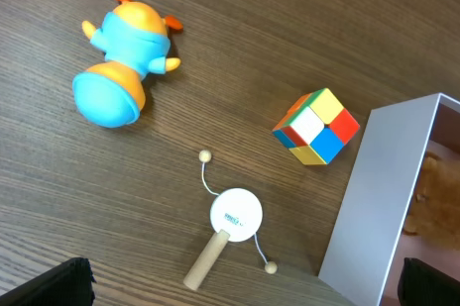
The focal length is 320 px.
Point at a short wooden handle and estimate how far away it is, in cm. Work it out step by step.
Location: (212, 250)
Edge pixels: (188, 287), (224, 231)
Apparent size = sqrt((224 - 188)^2 + (287 - 231)^2) = 67 px
True size ≈ 5.7 cm
Distance = focal length * true size / apparent size = 320 * 5.7 / 67 = 27.2 cm
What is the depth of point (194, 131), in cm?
30.3
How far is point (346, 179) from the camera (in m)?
0.34
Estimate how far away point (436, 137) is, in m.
0.35
